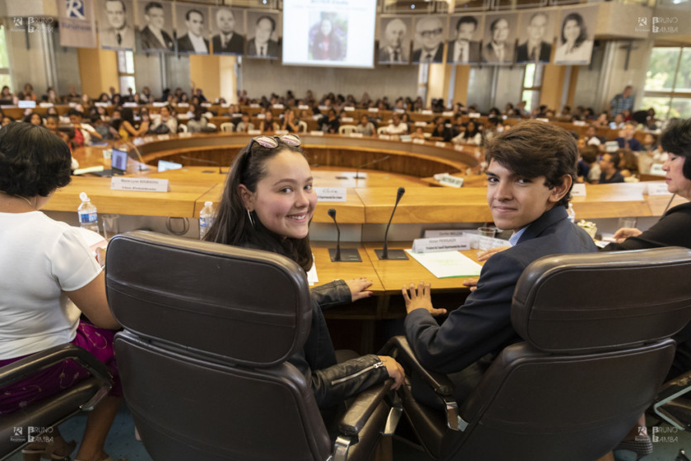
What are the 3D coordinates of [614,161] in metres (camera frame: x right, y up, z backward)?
(2.74, 0.70, -4.43)

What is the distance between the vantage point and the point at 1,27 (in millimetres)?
10635

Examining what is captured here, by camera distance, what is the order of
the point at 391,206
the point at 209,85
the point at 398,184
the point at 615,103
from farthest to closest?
the point at 209,85
the point at 615,103
the point at 398,184
the point at 391,206

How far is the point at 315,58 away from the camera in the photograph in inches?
456

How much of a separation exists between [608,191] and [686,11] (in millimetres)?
9965

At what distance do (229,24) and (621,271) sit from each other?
12.7 metres

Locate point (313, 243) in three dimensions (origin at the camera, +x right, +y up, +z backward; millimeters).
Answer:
(-168, -66, -2246)

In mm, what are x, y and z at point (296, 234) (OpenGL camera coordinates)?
(-143, -11, -1274)

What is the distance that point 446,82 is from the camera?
1491cm

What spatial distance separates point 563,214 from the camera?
1.24 meters

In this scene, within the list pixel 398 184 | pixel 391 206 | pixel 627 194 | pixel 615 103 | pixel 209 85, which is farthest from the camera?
pixel 209 85

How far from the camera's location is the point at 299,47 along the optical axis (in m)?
11.5

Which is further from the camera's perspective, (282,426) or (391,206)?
(391,206)

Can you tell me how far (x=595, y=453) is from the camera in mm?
1128

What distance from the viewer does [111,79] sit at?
14105mm

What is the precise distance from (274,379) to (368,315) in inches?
41.8

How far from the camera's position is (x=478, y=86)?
14.9m

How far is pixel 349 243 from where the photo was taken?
2.29 meters

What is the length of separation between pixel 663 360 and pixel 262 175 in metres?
1.09

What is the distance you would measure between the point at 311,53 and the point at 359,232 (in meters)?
10.4

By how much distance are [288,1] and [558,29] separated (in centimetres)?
652

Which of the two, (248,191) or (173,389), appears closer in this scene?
(173,389)

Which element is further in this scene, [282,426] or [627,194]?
[627,194]
